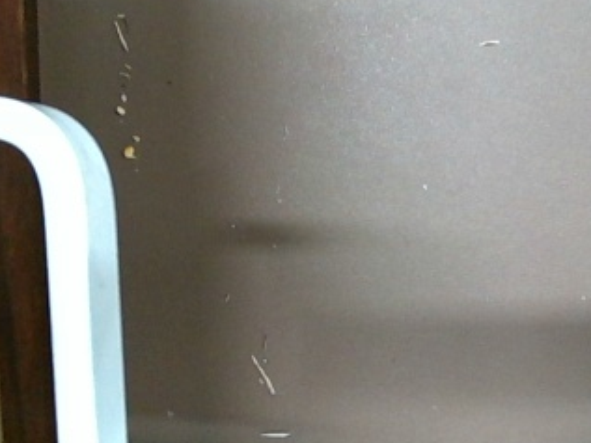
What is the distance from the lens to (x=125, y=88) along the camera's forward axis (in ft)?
0.939

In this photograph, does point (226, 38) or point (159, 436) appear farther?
point (159, 436)

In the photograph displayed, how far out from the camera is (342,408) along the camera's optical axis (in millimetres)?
275

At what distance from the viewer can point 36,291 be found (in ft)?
0.598

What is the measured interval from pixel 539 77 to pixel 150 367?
0.608ft

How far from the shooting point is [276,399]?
281 millimetres

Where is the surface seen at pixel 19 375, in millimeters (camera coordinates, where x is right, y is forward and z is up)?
(-65, 176, -36)

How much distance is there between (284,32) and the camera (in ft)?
0.880

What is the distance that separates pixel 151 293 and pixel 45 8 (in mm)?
119

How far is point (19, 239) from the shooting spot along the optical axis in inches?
6.93

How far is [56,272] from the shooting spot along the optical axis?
12.9cm

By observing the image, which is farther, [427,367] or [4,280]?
[427,367]

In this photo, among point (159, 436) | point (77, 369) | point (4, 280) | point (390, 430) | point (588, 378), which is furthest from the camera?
point (159, 436)

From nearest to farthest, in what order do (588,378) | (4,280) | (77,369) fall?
(77,369) < (4,280) < (588,378)

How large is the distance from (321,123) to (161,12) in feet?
0.247

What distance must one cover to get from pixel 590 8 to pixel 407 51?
0.211 ft

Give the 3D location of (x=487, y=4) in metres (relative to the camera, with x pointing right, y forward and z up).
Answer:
(0.068, 0.249, 0.076)

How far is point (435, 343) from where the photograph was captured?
264 mm

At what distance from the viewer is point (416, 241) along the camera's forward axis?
0.262m

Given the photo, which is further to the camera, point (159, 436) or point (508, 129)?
point (159, 436)

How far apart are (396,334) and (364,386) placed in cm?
2.4

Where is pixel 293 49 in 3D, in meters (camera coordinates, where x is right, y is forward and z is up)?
(0.000, 0.268, 0.064)

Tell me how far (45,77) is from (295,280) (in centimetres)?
12.7
